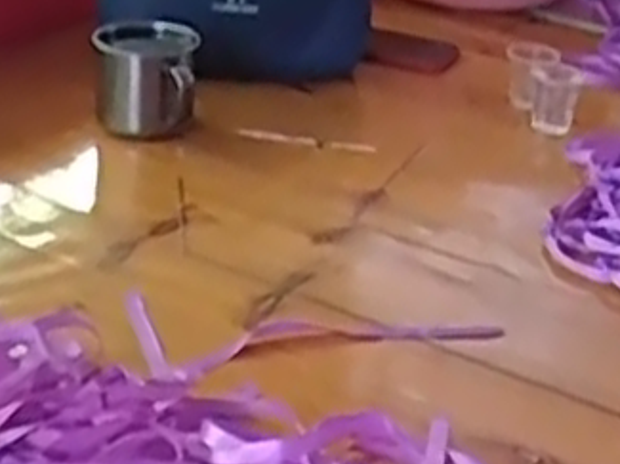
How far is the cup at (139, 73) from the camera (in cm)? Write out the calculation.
Endpoints: (145, 21), (145, 140)
Actual size: about 10.0 cm
Size in pixels = 140 - 21 = 119 px
Focal length: about 1190 px
Distance = focal length * actual size / size in pixels = 1190 * 10.0 / 119 = 100.0 cm
